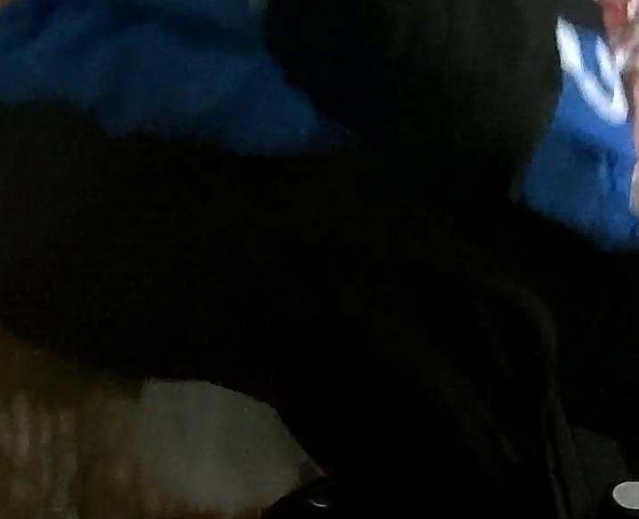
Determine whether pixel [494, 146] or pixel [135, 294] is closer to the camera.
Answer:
Pixel [135, 294].
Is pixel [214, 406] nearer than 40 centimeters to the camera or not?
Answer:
Yes.
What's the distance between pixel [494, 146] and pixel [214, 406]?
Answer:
About 24.8 centimeters.
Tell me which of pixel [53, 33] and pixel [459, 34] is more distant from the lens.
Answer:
Pixel [459, 34].
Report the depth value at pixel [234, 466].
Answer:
About 21.9 centimeters.
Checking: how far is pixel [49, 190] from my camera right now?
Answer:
About 20.2 centimeters.
